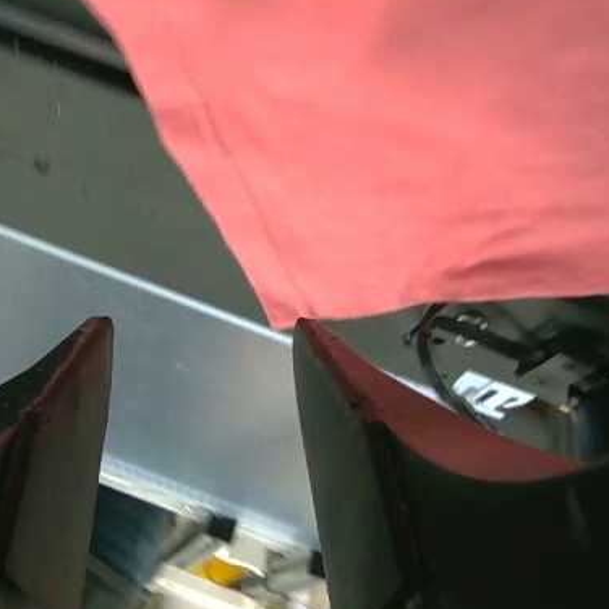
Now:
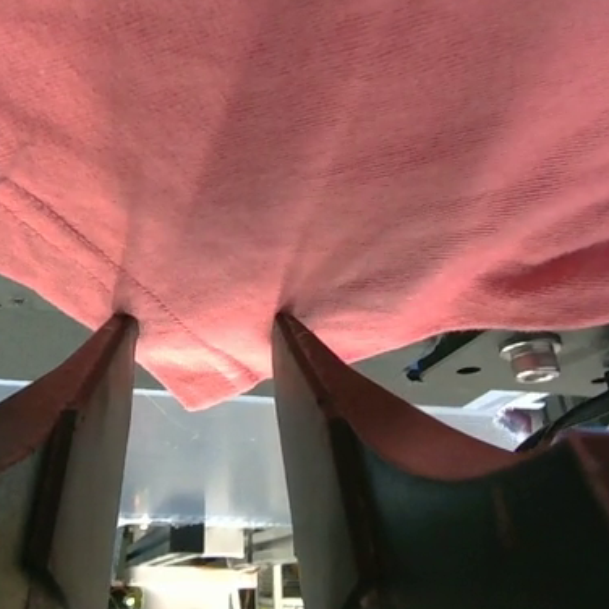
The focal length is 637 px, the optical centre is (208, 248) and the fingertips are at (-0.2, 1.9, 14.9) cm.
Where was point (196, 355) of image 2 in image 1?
[285, 288]
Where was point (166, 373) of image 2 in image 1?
[265, 297]
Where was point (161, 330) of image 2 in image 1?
[269, 266]
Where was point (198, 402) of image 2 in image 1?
[274, 327]
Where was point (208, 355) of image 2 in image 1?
[291, 290]
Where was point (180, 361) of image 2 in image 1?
[274, 291]
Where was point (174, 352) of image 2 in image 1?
[273, 282]
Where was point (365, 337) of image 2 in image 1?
[376, 298]
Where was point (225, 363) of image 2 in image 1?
[299, 300]
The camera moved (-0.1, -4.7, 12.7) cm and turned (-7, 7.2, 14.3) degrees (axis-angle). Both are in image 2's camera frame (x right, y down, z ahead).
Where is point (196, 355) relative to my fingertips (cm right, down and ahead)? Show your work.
In image 1: (285, 288)
Lens distortion: small
Without the rotation = (285, 288) rotated by (7, -7.2, -14.3) degrees = (203, 201)
Shift in y = 201 - 355 = -154 px
Pixels from centre = 201 - 248 = -47 px
Depth = (focal length * move down - pixels from centre * move ahead) / shift = (637 * (-4.7) - (-47) * 12.7) / (-154) = (-2993.9 - (-596.9)) / (-154) = -2397 / (-154) = 15.6 cm
Right of the camera = (x - centre x) * depth / focal length = (196 - 208) * 15.6 / 637 = -0.3 cm
Down from the camera = (y - centre y) * depth / focal length = (355 - 248) * 15.6 / 637 = 2.6 cm
Offset = (right, down, depth) - fingertips = (-0.3, 2.6, 15.6) - (-0.2, 1.9, 14.9) = (-0.1, 0.7, 0.7) cm
Between the fingers? yes
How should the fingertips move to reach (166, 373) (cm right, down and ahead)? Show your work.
In image 1: (265, 297)
Lens distortion: small
Without the rotation = (265, 297) rotated by (7, -7.2, -14.3) degrees = (186, 214)
Shift in y = 214 - 373 = -159 px
Pixels from centre = 214 - 248 = -34 px
Depth = (focal length * move down - pixels from centre * move ahead) / shift = (637 * (-4.7) - (-34) * 12.7) / (-159) = (-2993.9 - (-431.8)) / (-159) = -2562.1 / (-159) = 16.1 cm
Right of the camera = (x - centre x) * depth / focal length = (166 - 208) * 16.1 / 637 = -1.1 cm
Down from the camera = (y - centre y) * depth / focal length = (373 - 248) * 16.1 / 637 = 3.2 cm
Offset = (right, down, depth) - fingertips = (-1.1, 3.2, 16.1) - (-0.2, 1.9, 14.9) = (-0.9, 1.3, 1.2) cm
Between the fingers? maybe
